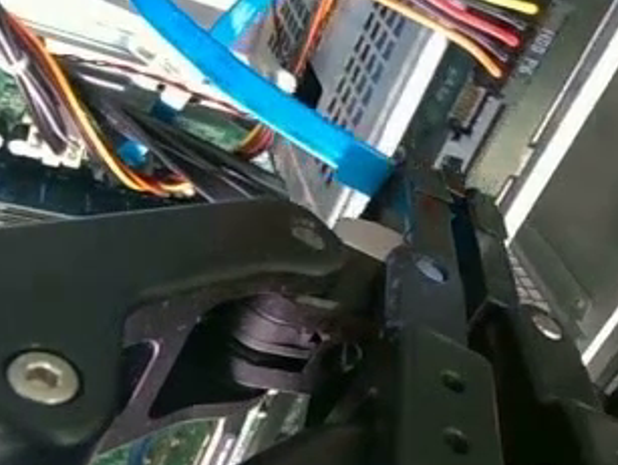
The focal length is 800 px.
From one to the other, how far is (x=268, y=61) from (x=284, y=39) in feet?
0.045

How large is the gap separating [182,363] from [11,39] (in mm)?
159

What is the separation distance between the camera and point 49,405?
0.069m

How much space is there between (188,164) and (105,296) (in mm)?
187

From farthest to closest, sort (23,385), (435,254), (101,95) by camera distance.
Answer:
1. (101,95)
2. (435,254)
3. (23,385)

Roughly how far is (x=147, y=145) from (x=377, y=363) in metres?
0.186

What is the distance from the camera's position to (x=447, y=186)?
0.154 meters

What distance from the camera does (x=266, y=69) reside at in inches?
10.81

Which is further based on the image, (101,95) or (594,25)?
(101,95)

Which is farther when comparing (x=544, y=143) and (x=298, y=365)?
(x=544, y=143)

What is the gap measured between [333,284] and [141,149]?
0.608ft

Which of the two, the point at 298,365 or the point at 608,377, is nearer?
the point at 298,365

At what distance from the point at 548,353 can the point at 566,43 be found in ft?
0.296

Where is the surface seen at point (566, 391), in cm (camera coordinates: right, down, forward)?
(3.5, 2.2, 10.6)

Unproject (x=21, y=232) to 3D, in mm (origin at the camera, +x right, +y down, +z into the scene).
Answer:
(-30, 0, 87)

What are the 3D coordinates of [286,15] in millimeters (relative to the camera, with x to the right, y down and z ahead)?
(-7, -71, 267)

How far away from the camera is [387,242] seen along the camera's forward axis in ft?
0.429

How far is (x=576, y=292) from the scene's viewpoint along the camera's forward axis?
0.842 ft

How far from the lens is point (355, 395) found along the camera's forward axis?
95 mm

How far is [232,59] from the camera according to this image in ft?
0.504

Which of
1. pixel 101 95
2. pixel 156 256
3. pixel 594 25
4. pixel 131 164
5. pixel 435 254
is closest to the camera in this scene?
pixel 156 256

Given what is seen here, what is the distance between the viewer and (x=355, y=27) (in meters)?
0.225

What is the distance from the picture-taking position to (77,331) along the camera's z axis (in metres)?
0.078
